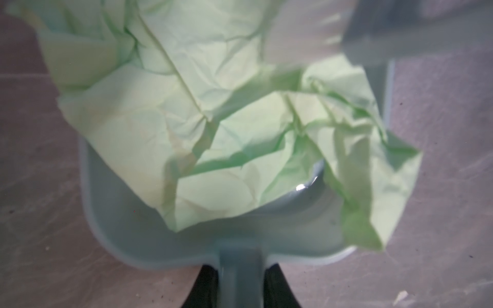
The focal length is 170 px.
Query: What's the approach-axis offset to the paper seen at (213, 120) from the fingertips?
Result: roughly 0.005 metres
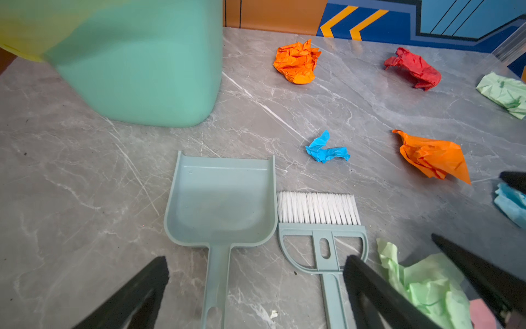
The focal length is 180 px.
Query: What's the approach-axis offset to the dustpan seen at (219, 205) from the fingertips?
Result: roughly 0.120 metres
